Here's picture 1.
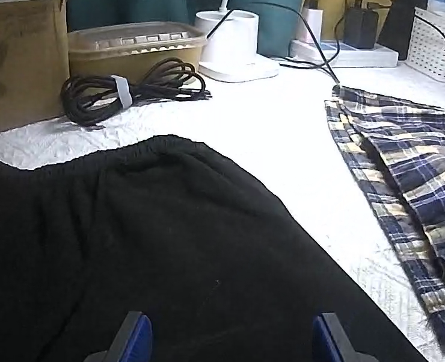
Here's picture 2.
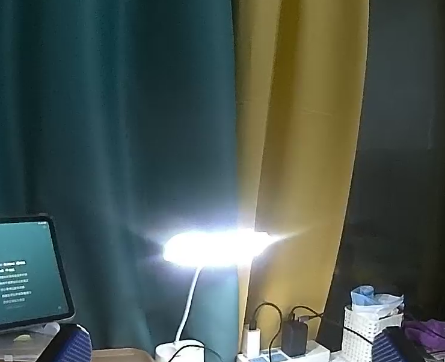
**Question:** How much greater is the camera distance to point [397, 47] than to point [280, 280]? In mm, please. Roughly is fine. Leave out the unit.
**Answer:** 201

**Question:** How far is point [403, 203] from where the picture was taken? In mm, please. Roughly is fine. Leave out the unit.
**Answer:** 883

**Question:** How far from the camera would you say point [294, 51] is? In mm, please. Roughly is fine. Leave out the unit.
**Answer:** 640

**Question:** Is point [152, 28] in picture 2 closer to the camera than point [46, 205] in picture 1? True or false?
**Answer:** false

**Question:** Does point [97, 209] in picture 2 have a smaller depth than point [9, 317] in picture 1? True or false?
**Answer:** false

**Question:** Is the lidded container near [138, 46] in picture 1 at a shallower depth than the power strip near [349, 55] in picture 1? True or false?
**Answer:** true

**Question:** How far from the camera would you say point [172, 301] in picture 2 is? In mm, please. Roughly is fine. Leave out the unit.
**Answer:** 611

